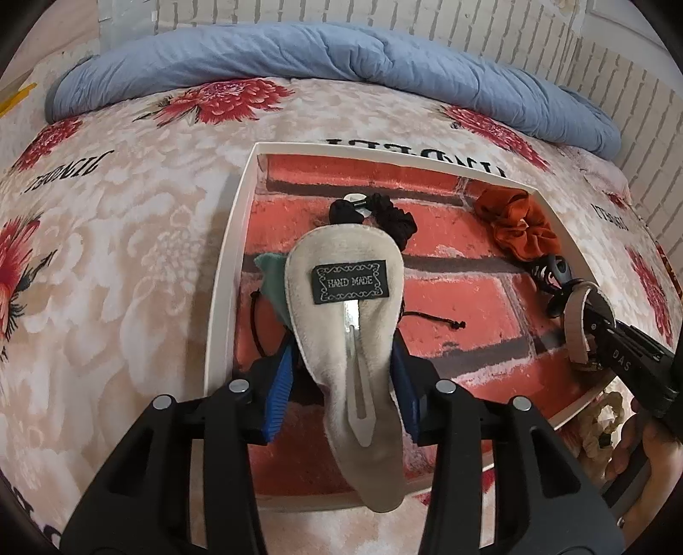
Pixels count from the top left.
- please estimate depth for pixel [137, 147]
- Pixel [137, 147] sits about 24.2 cm away.
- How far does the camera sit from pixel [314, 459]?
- Maybe 10.1 cm.
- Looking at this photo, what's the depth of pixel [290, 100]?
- 36.8 cm from the camera.
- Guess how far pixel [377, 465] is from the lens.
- It's roughly 7.9 cm from the lens.
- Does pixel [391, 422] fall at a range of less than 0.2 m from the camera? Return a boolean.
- true
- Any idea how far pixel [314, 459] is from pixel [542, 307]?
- It's about 21.3 cm.
